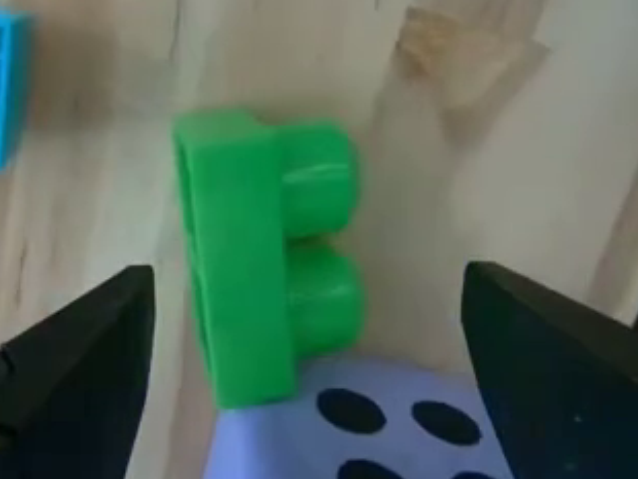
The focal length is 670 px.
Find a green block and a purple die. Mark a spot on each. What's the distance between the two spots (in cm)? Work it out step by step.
Green block: pixel (258, 274), depth ~ 14.1 cm
Purple die: pixel (365, 455), depth ~ 14.3 cm
Offset across the image ~ 4.6 cm
Depth offset = 14.3 - 14.1 = 0.2 cm
Distance = sqrt(offset across the image**2 + depth offset**2) = sqrt(4.6**2 + 0.2**2) = 4.6 cm
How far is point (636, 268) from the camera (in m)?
0.185
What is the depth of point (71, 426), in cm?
6.9
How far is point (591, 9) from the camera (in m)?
0.162
